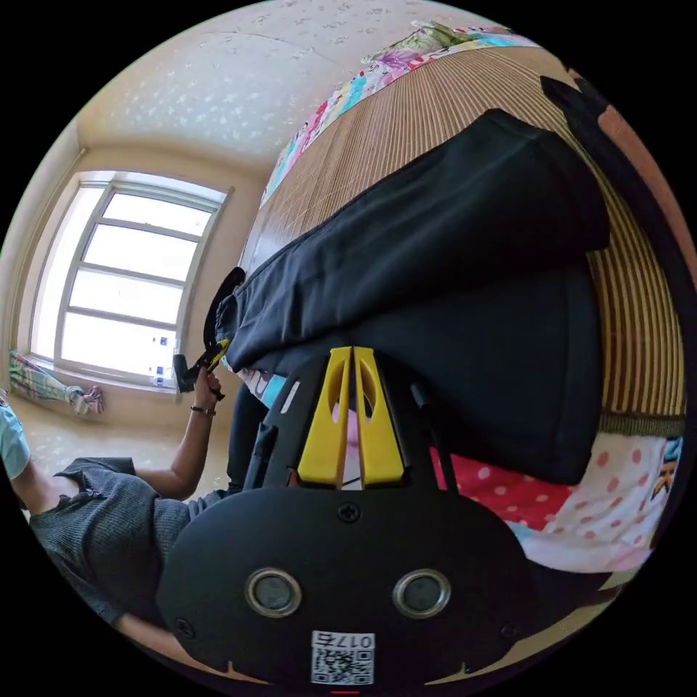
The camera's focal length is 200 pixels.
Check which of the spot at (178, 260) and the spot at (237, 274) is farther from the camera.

The spot at (178, 260) is more distant.

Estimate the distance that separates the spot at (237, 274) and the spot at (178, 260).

I get 128.3 cm.

